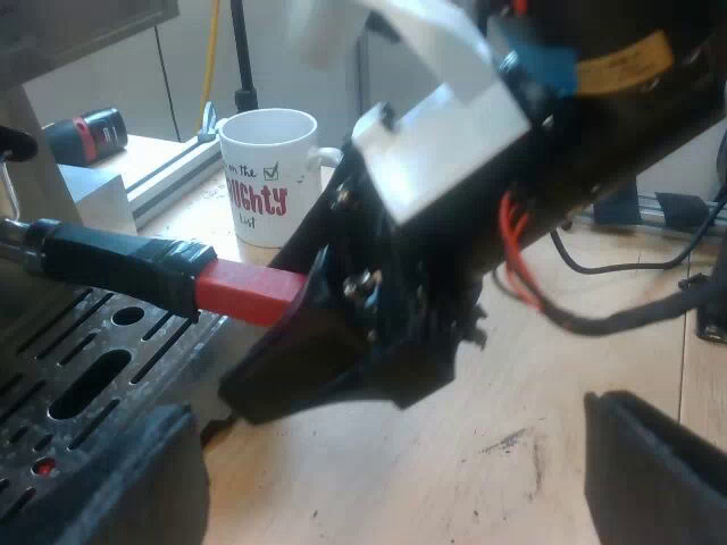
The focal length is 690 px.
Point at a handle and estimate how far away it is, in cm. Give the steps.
Position in the image: (125, 262)
Edge pixels: (138, 299), (156, 237)
Size in pixels = sqrt((156 - 138)**2 + (299 - 237)**2) = 65 px
Physical size ~ 2.8 cm
Depth = focal length * physical size / size in pixels = 690 * 2.8 / 65 = 29.7 cm
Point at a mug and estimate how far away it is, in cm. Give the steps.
Position in the image: (267, 170)
Edge pixels: (227, 191), (321, 176)
Size in pixels = sqrt((321 - 227)**2 + (191 - 176)**2) = 95 px
Physical size ~ 8.0 cm
Depth = focal length * physical size / size in pixels = 690 * 8.0 / 95 = 58.1 cm
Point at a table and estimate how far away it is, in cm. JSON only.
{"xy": [511, 386], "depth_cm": 44.6}
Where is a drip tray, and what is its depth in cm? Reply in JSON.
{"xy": [80, 375], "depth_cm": 37.8}
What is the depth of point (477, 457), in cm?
39.9
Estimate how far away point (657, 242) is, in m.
0.589
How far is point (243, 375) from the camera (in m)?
0.250
